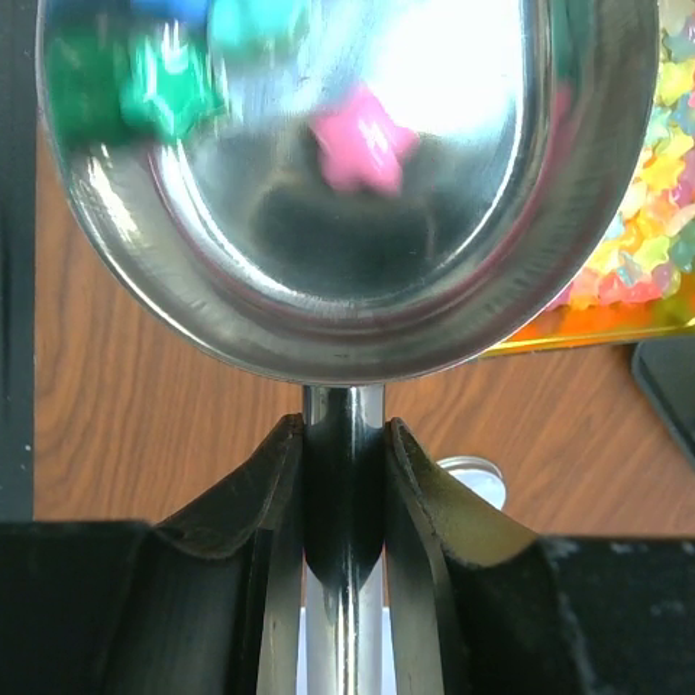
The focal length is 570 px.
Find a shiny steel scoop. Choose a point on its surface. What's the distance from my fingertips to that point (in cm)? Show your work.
Where the fingertips would meet: at (345, 425), depth ≈ 14.9 cm
Shiny steel scoop: at (307, 283), depth ≈ 12.7 cm
Ahead = object depth - fingertip depth = 12.7 - 14.9 = -2.2 cm
Right of the fingertips ≈ -0.8 cm
Down from the fingertips ≈ -3.4 cm
Straight-line distance = √(ahead² + right² + down²) = √((-2.2)² + (-0.8)² + (-3.4)²) = 4.1 cm
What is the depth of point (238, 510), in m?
0.085
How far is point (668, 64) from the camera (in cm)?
27.0
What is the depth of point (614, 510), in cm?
51.0
